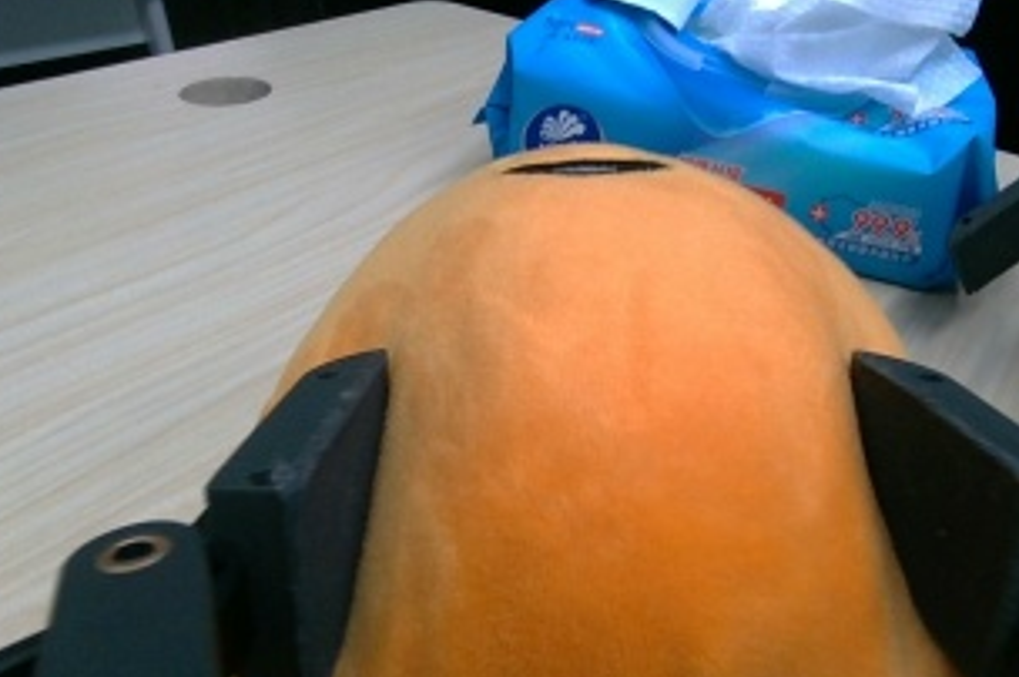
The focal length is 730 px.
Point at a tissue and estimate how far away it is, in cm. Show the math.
Position in the image: (843, 21)
Edge pixels: (695, 33), (963, 33)
Size in the image = 963 - 695 = 268 px
True size ~ 10.2 cm
Depth = focal length * true size / size in the image = 730 * 10.2 / 268 = 27.8 cm
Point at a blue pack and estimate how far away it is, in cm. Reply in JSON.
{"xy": [876, 175], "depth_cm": 26.2}
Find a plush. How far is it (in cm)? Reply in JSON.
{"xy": [635, 594], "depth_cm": 7.4}
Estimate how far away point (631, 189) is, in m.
0.110
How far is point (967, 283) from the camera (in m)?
0.247
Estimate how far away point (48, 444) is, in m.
0.198
